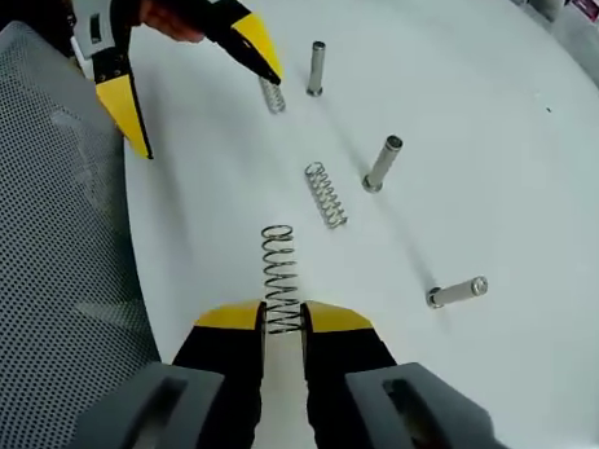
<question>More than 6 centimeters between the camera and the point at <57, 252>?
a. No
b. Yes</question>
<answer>b.</answer>
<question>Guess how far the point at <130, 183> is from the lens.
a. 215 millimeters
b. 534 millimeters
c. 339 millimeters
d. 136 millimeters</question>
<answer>a.</answer>
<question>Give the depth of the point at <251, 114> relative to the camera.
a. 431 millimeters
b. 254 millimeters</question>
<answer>b.</answer>
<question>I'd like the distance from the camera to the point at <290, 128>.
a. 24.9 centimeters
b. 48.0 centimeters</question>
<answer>a.</answer>
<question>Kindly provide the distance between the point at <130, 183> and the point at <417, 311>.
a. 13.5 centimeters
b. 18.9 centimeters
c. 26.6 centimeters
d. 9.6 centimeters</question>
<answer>c.</answer>
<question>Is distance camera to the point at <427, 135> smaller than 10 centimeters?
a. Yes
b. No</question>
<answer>b.</answer>
